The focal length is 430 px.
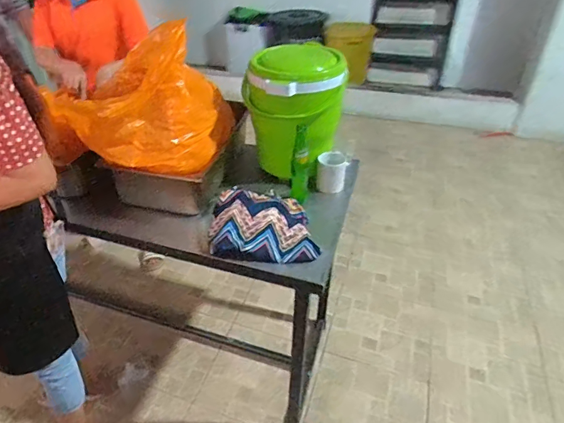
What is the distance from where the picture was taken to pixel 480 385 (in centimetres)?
172.1

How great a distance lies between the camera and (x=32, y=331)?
3.228 feet

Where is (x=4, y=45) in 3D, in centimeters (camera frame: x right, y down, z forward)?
(-125.0, -75.1, 179.4)

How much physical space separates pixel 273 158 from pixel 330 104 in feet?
0.722

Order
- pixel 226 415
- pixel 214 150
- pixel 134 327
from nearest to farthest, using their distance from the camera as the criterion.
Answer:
pixel 214 150 → pixel 226 415 → pixel 134 327

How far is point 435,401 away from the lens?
163.8 centimetres

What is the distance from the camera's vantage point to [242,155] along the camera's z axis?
1.324 meters

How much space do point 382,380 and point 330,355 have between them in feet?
0.662

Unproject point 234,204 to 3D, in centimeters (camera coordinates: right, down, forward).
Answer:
(-12.4, -1.9, 111.4)

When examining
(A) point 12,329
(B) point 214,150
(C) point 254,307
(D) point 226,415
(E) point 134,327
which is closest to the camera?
(A) point 12,329

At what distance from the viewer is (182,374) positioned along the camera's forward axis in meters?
1.630

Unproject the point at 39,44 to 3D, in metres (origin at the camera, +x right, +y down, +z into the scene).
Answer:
(-0.922, -0.637, 1.529)

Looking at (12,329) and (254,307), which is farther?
(254,307)

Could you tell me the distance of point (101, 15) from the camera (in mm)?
1468

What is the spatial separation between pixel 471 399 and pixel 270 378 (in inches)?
28.68

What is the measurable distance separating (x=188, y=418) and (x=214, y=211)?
0.820 metres

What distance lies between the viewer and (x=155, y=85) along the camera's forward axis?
3.287 feet

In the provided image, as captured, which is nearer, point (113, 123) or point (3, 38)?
point (113, 123)

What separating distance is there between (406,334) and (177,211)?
45.57 inches

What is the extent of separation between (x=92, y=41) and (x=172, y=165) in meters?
0.759

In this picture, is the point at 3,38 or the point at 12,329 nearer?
the point at 12,329

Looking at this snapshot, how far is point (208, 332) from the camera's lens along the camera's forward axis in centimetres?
175.5

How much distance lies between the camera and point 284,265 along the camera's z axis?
40.87 inches
